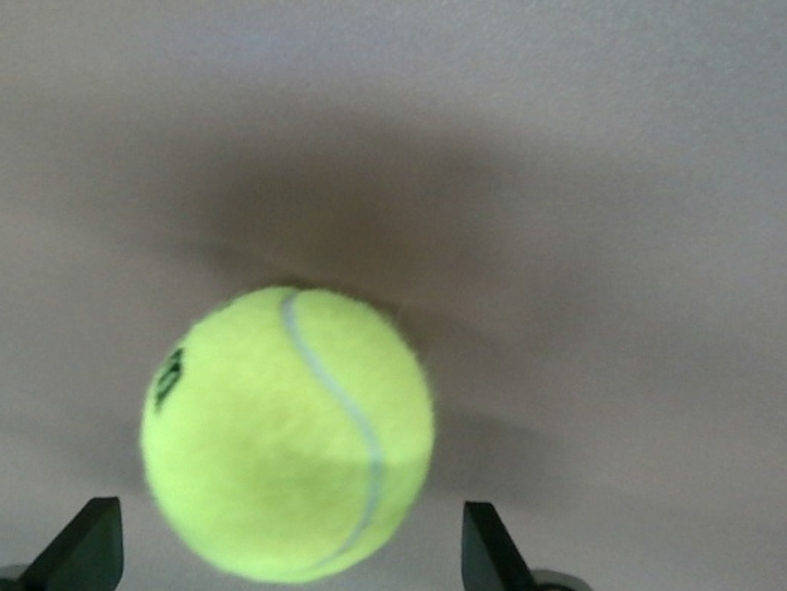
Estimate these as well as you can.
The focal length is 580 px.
Set the gripper width for the tennis ball at pixel (288, 437): how wide is it?
[1] 3.5 centimeters [2] 6.7 centimeters [3] 12.8 centimeters
[2] 6.7 centimeters
